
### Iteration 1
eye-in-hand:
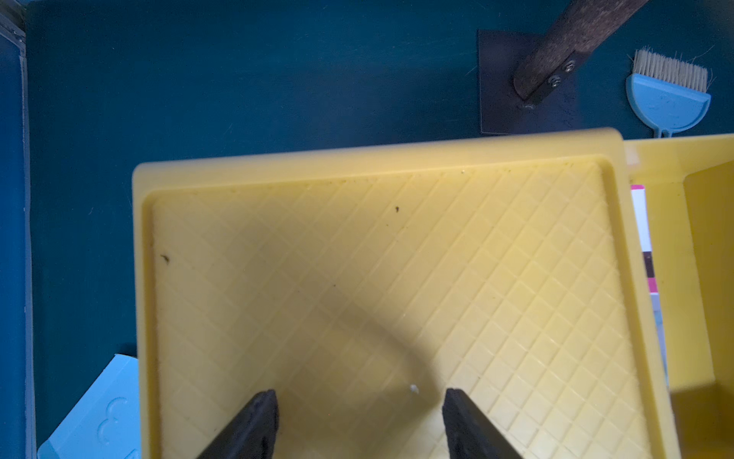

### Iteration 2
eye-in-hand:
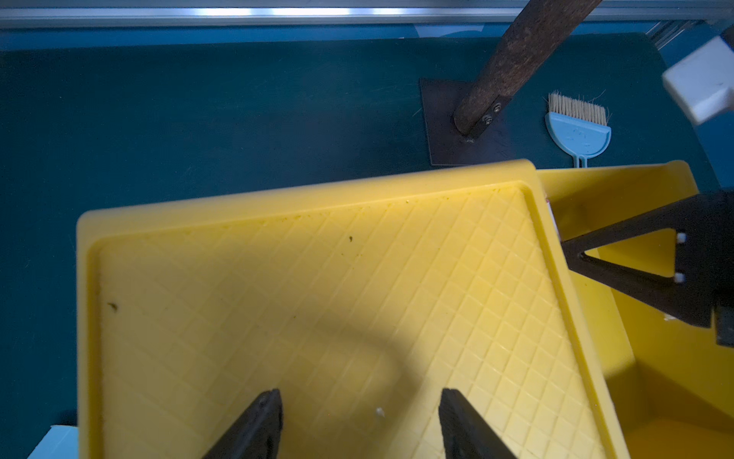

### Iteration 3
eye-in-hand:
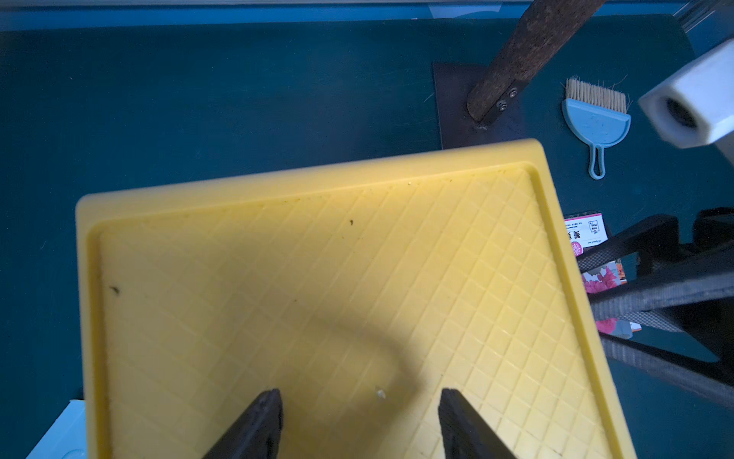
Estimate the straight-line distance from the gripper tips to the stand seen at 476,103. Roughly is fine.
Something like 15 inches.

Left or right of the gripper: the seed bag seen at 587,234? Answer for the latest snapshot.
Looks like right.

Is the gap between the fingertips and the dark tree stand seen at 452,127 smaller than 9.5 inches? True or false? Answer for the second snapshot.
False.

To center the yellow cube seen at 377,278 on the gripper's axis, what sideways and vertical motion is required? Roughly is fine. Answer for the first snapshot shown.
The move is 0 inches right and 1 inch up.

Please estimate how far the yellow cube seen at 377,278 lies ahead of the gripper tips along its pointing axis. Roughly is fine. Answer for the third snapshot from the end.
Roughly 1 inch ahead of the tips.

